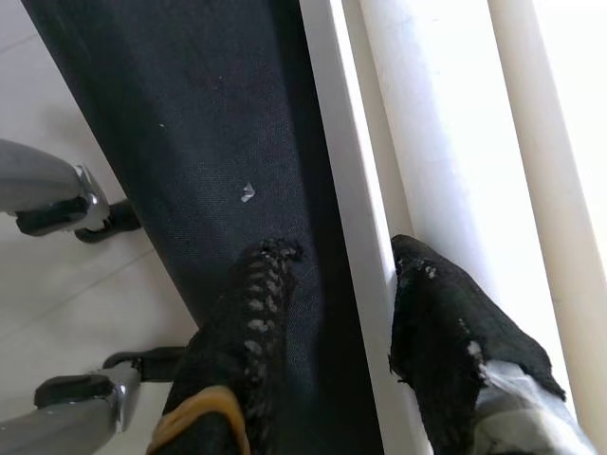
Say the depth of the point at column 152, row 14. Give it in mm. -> 132
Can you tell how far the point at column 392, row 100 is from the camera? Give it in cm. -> 9.4
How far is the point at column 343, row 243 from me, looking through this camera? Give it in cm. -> 11.5
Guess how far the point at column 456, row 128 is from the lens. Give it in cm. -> 8.8
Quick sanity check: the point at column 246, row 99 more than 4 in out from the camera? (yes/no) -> yes
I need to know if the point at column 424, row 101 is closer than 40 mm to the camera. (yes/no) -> no
